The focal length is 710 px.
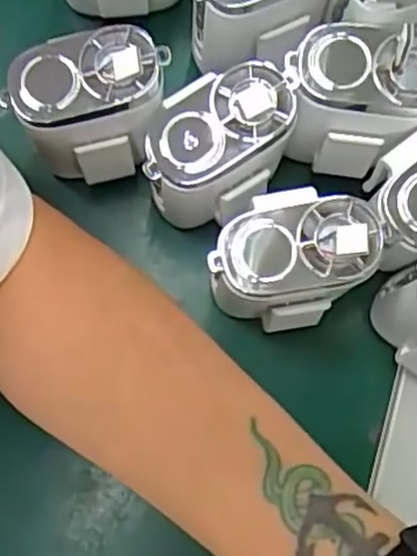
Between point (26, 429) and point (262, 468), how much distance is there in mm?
164

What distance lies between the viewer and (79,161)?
0.333 metres

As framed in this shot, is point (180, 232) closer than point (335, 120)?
No

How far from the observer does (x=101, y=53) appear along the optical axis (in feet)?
1.010

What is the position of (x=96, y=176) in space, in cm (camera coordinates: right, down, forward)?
(-5.6, -5.1, 35.1)

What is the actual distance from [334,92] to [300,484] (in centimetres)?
16.8

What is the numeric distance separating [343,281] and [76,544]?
18.7 cm

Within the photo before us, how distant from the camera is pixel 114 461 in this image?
0.264 meters

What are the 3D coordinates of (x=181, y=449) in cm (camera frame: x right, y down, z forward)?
(-0.9, 5.7, 23.6)

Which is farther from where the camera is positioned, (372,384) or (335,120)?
(372,384)

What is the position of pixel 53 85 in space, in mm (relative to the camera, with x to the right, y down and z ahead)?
(-67, -83, 303)

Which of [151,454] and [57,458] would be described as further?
[57,458]

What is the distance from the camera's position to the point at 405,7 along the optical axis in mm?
323

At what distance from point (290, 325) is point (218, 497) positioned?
0.433 feet

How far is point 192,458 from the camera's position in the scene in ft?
0.770

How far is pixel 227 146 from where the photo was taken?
0.299 m

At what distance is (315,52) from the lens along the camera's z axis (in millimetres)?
304

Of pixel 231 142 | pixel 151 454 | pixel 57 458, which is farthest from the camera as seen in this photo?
pixel 57 458

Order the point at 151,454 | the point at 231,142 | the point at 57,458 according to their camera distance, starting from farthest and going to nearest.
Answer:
the point at 57,458 > the point at 231,142 > the point at 151,454

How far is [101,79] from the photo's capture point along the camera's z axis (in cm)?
30.5

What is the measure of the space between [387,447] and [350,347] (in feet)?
0.173

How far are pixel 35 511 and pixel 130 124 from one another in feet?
0.643

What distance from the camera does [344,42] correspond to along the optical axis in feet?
1.021
